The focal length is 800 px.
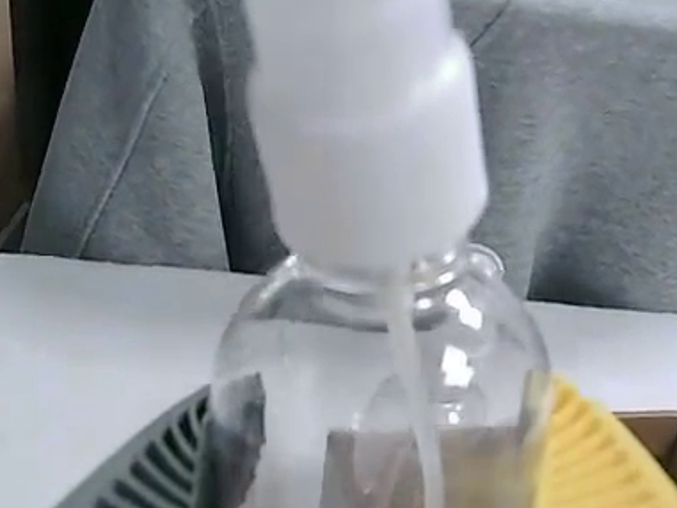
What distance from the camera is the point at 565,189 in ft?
1.536

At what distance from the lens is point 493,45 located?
40.9 cm

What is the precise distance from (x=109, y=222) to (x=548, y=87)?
267 mm

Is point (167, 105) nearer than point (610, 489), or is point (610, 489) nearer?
point (610, 489)

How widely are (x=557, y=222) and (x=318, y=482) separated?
1.354ft

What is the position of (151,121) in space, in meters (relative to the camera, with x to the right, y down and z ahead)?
(-0.105, -0.075, 0.454)

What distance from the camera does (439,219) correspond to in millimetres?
86

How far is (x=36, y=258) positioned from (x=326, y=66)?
1.524 feet

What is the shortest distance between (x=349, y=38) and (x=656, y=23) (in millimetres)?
391

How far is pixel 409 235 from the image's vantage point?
0.280ft

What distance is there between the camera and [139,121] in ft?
1.489

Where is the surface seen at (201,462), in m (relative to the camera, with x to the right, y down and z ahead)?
(-0.017, 0.026, 0.101)

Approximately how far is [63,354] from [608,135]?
0.319 m

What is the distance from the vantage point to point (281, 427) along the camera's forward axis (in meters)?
0.095

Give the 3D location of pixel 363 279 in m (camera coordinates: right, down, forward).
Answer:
(0.003, 0.003, 0.089)

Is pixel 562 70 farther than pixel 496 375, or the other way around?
pixel 562 70

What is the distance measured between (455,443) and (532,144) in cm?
36.9

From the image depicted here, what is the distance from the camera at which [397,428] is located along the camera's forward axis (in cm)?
9.0

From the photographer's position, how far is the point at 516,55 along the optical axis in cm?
41.2

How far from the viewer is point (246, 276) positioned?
0.506 metres
